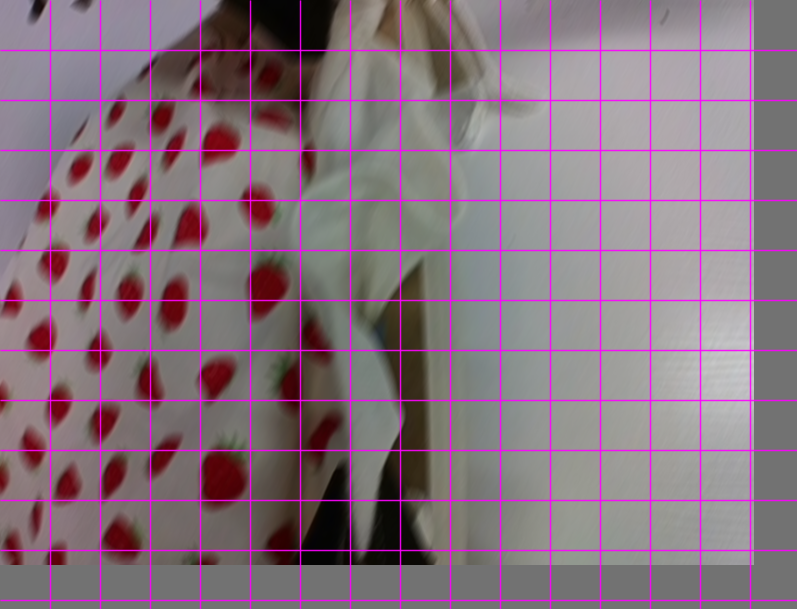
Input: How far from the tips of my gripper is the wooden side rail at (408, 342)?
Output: About 1.7 inches from the wooden side rail at (408, 342).
